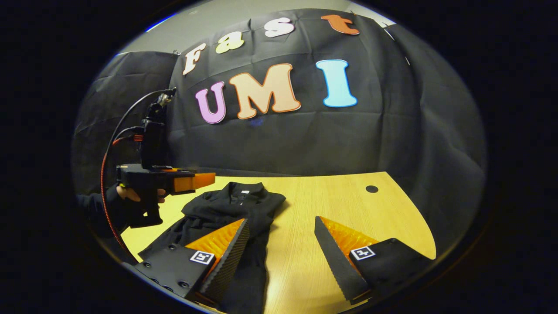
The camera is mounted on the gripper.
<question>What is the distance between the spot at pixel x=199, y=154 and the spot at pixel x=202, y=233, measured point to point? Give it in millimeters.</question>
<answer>around 802 mm</answer>
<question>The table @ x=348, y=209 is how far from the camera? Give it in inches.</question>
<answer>around 16.4 in</answer>
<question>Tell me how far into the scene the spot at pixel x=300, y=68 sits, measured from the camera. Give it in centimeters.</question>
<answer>around 52.5 cm</answer>
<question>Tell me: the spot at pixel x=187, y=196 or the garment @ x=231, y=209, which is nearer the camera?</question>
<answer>the garment @ x=231, y=209</answer>
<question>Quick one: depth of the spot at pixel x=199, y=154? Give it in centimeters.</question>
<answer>around 98.7 cm</answer>
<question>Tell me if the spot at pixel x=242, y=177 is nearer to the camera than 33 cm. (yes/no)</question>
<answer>no</answer>
